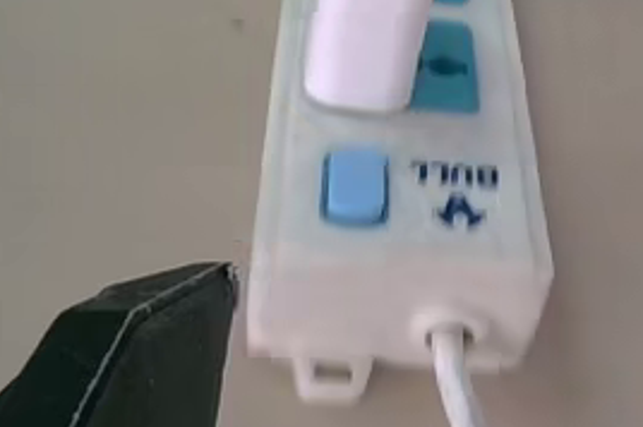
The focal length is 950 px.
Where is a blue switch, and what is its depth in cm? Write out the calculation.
Position in the image: (353, 202)
Endpoints: (322, 187), (387, 187)
Size in pixels = 387 - 322 = 65 px
True size ~ 1.2 cm
Depth = focal length * true size / size in pixels = 950 * 1.2 / 65 = 17.5 cm
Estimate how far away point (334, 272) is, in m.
0.169
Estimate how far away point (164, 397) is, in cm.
7.9
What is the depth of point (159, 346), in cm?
7.8
